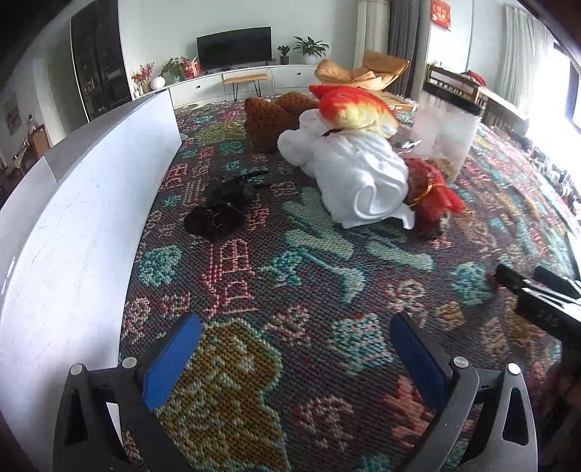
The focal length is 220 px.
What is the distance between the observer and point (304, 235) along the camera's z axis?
0.575ft

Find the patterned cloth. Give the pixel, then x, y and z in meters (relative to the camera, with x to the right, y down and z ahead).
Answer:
(309, 276), at (0.010, 0.018, 0.153)

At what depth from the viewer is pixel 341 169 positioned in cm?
14.8

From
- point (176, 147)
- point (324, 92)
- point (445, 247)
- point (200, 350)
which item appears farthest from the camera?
point (176, 147)

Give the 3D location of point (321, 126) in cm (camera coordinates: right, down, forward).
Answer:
(2.7, -11.9, 19.2)

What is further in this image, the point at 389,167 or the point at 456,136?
the point at 456,136

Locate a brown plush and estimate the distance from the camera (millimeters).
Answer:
[272, 120], 232 millimeters

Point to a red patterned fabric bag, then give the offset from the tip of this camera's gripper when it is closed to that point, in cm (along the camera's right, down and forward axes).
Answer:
[432, 189], offset (12.0, -8.7, 3.1)

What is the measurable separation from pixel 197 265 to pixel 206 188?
0.062 meters

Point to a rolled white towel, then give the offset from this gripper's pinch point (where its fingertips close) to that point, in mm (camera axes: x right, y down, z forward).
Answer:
(360, 174), offset (44, -85, 9)

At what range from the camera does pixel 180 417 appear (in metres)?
0.091

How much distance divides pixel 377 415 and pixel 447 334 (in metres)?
0.074

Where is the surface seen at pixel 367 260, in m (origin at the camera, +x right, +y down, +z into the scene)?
(0.055, 0.008, 0.161)

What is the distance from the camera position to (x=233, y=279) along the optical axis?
15.1 cm

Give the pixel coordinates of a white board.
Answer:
[84, 225]

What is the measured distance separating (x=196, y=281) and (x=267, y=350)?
7.1cm

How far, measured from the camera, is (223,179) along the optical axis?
0.224 m

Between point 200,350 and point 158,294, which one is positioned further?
point 158,294

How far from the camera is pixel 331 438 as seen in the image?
88 millimetres

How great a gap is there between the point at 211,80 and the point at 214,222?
2.709m

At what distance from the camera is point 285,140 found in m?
0.202

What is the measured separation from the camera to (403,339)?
0.289 ft
